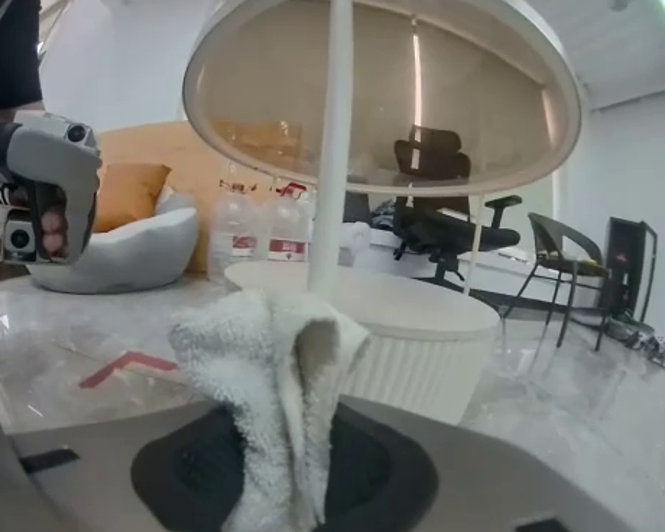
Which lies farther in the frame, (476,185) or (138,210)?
(138,210)

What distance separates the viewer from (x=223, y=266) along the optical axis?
98.8 cm

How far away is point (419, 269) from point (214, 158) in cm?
154.8

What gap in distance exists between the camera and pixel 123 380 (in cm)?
22.8

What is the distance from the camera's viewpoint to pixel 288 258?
1.026 meters

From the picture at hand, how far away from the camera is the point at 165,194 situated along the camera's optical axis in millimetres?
995

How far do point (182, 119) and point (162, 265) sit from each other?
1.208 metres

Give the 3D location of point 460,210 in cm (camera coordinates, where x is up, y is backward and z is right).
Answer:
(34.9, -131.6, 80.4)

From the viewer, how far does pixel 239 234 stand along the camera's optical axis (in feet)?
3.264

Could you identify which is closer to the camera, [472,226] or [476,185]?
[476,185]

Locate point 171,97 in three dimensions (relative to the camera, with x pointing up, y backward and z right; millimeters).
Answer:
(1288, -1120, -1098)

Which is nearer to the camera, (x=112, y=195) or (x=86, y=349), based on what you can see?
(x=86, y=349)

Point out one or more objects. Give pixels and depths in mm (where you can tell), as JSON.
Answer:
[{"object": "cloth", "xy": [273, 379], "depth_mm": 83}, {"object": "thin white leg", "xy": [334, 133]}]

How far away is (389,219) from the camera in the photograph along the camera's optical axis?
1.540m

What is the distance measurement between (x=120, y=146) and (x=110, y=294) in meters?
1.270

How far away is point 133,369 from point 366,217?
146.1 cm

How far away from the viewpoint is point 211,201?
1193 mm

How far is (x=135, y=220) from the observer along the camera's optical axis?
2.471 ft
